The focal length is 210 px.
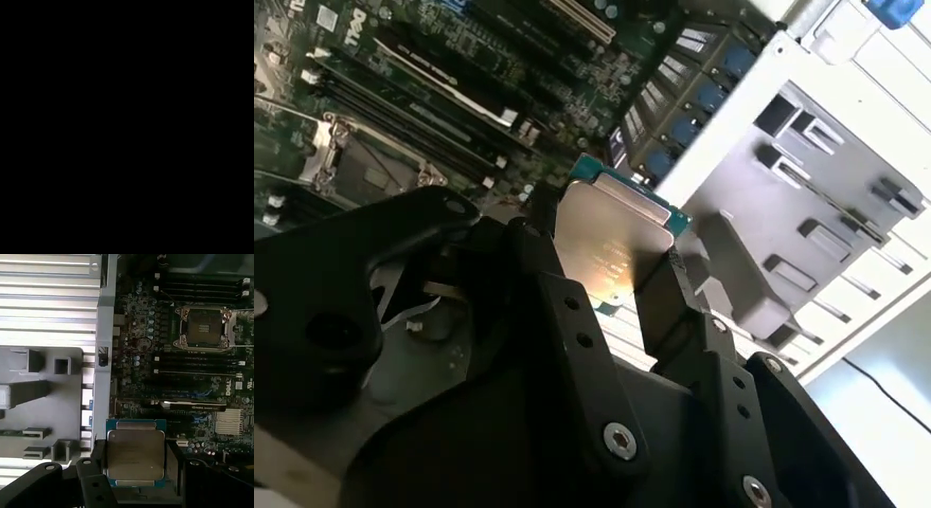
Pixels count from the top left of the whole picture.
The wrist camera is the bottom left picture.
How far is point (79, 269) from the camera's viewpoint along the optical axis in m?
0.373

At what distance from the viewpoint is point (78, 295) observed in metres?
0.375

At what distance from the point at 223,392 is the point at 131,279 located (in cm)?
25.2

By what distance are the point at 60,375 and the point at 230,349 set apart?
0.302 meters

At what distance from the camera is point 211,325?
36.2 centimetres

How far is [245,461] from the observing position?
366mm

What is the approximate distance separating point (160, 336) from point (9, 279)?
293 millimetres

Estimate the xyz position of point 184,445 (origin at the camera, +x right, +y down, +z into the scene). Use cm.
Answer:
(9.7, 11.0, 35.6)

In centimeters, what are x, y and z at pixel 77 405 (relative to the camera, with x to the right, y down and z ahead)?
(-9.0, 4.4, 37.8)

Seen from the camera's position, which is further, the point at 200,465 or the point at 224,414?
the point at 224,414

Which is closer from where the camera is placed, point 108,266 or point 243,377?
point 108,266

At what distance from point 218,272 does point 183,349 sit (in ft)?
0.459

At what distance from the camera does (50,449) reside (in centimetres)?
38.0

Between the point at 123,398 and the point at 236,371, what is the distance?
0.203 metres

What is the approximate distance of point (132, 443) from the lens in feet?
0.511

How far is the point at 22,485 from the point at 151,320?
317mm

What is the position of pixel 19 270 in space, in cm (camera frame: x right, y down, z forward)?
(-19.4, -20.0, 37.1)

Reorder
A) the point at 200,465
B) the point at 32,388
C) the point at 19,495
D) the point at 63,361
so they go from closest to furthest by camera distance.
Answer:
the point at 19,495, the point at 200,465, the point at 32,388, the point at 63,361

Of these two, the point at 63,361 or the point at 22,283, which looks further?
the point at 22,283

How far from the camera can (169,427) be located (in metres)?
0.368

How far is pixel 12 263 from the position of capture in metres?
0.370

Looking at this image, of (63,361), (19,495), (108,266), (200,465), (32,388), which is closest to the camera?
(19,495)

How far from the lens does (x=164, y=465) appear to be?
158 mm
